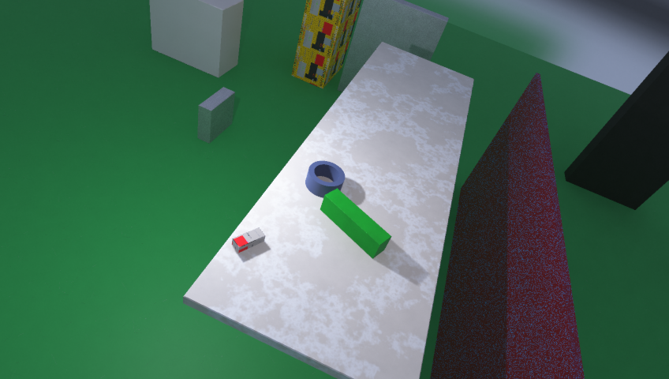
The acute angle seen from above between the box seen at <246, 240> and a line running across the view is 41 deg.
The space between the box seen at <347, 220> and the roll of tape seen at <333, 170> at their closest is 0.019 m.
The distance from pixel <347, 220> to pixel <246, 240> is 0.266 m.
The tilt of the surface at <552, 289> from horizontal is 90 deg.
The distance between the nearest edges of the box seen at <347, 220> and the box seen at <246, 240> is 0.196 m.
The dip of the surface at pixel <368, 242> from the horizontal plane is 90 deg.
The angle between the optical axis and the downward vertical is 48 deg.
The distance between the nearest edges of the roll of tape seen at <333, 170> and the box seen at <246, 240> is 0.221 m.
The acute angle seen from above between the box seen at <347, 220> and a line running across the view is 45 deg.
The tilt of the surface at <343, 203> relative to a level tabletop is 0 deg.
